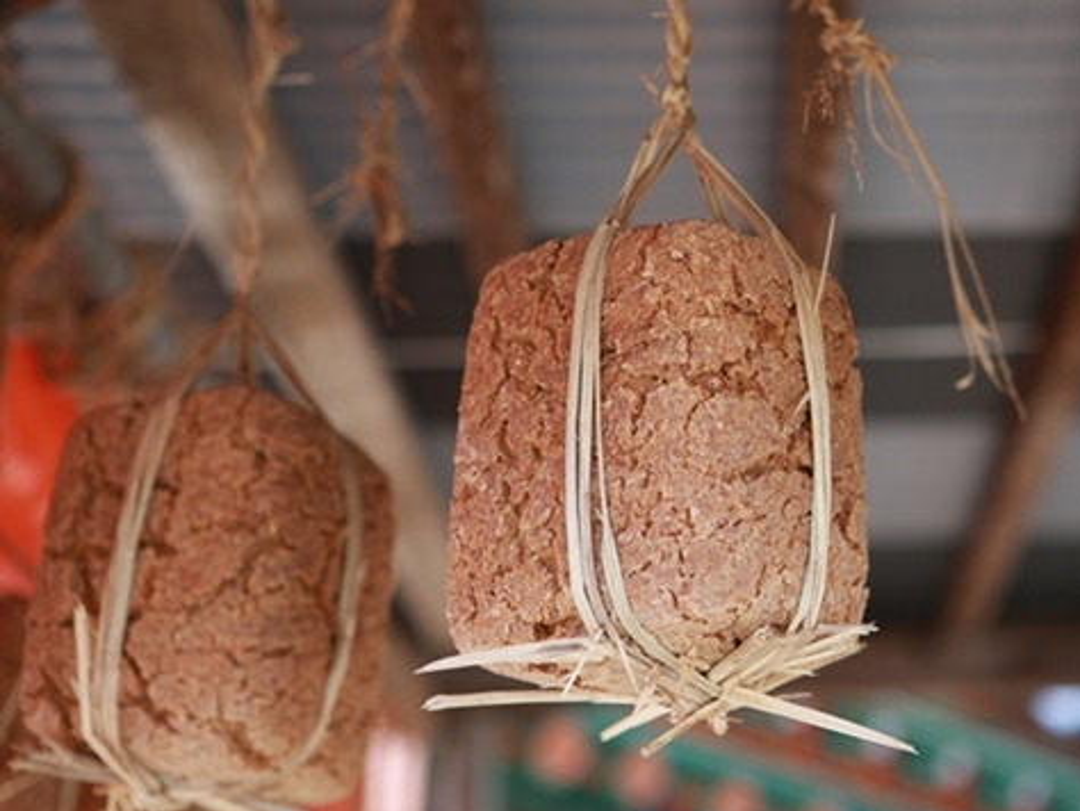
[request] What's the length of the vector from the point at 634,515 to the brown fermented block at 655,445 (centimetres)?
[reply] ~2.8 centimetres
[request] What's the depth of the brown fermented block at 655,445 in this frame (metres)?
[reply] ~0.871 metres
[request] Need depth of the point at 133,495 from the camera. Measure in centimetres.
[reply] ~96.9 centimetres
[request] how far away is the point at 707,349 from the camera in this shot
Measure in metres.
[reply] ~0.878 metres
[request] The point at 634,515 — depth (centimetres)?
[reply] ~86.8 centimetres
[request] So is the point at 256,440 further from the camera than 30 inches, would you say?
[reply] yep
